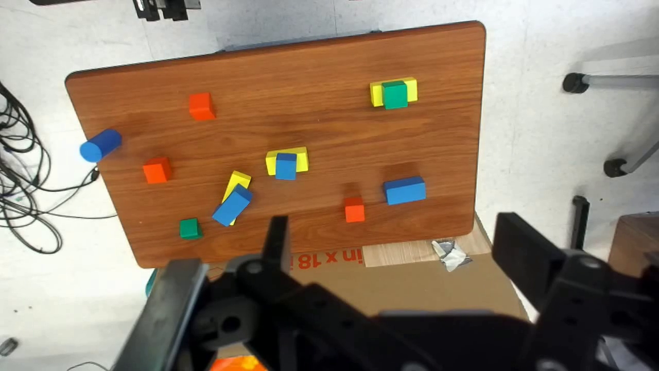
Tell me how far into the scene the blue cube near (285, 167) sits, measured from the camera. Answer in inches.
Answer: 20.5 inches
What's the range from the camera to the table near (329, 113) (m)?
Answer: 0.555 metres
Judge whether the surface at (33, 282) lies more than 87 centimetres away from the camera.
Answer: Yes
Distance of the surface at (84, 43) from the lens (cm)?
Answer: 115.0 centimetres
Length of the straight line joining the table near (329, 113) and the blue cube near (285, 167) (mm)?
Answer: 107 millimetres
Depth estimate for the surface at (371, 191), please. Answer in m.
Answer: 0.611 metres
